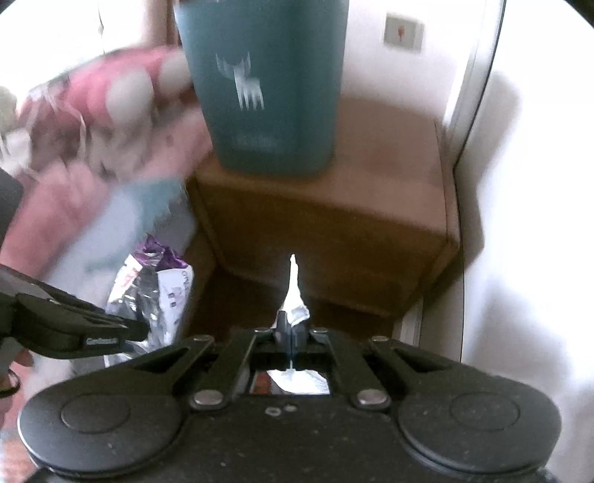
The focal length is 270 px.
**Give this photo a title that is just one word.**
Bedside

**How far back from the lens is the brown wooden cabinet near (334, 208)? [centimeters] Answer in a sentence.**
The depth of the brown wooden cabinet near (334, 208) is 40.7 centimetres.

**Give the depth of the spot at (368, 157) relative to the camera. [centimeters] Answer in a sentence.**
The camera is separated from the spot at (368, 157) by 44.4 centimetres.

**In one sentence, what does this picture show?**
A black gripper points toward a brown wooden cabinet with a teal bin on top, beside a bed with pink bedding and a crumpled silver and purple wrapper.

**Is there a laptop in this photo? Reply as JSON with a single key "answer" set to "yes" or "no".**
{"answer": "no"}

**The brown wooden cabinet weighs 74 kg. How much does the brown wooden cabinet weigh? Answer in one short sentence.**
The brown wooden cabinet weighs 74 kg.

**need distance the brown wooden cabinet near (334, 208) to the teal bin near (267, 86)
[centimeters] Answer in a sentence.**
A string stretched from the brown wooden cabinet near (334, 208) to the teal bin near (267, 86) would measure 20.9 centimetres.

